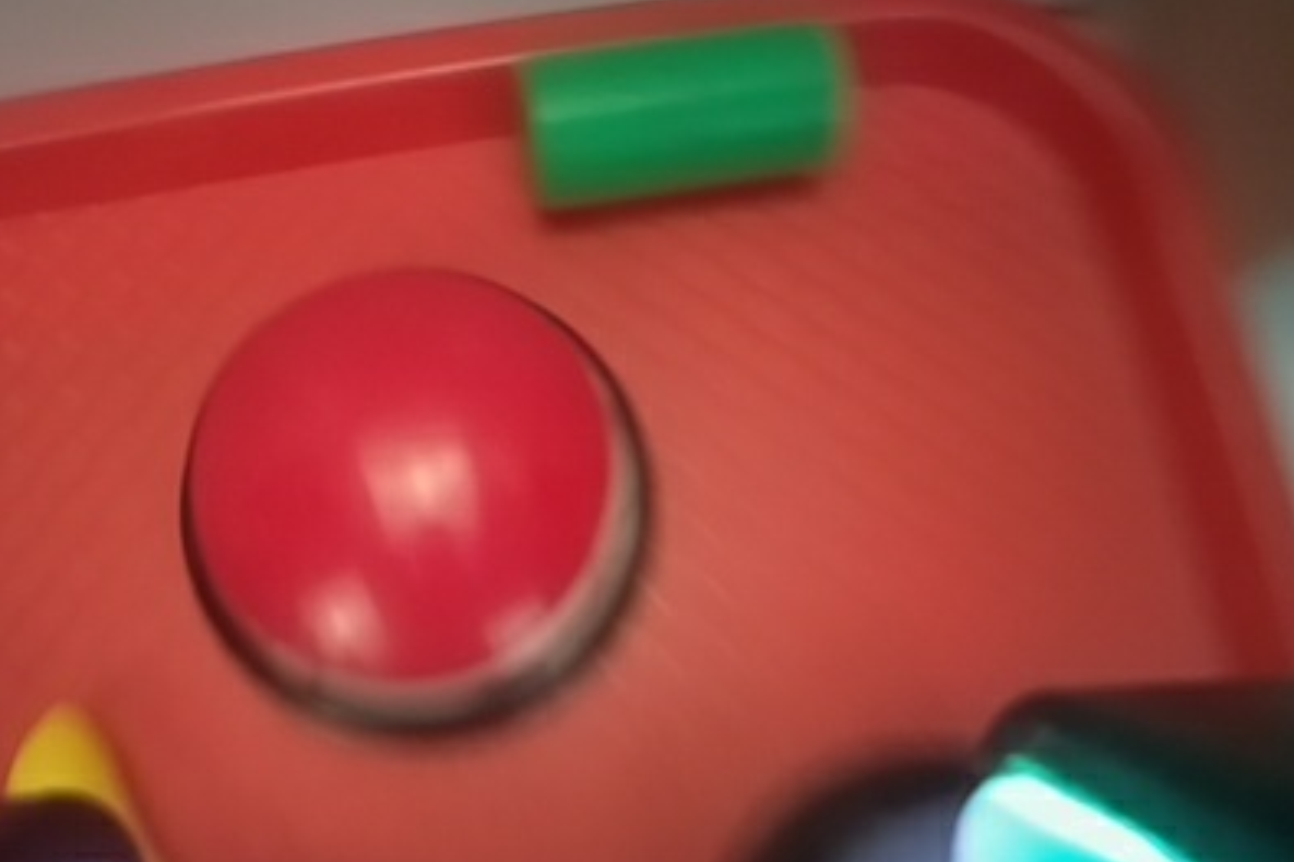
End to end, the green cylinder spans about 6.1 centimeters.
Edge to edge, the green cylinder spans 2.9 centimeters.
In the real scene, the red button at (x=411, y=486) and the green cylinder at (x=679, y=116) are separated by 8.8 centimeters, point to point.
